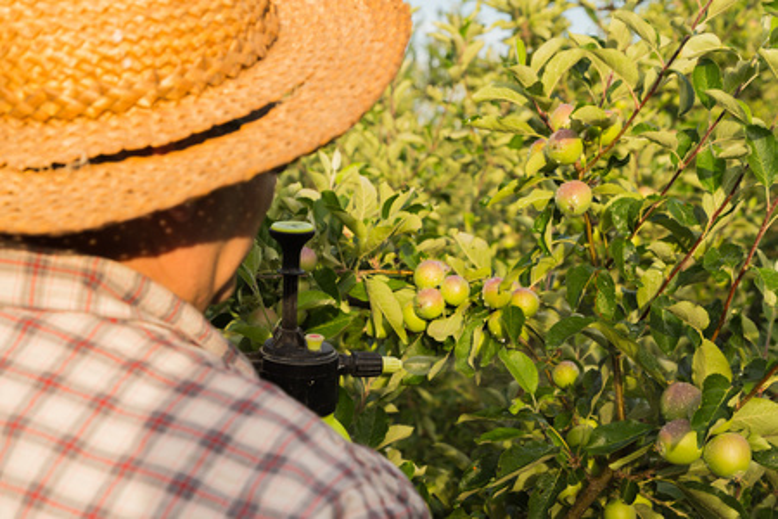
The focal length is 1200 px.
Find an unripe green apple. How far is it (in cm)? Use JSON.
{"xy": [726, 454], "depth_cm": 117.6}
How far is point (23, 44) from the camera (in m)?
0.93
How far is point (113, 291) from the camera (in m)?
0.93
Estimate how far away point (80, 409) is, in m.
0.89
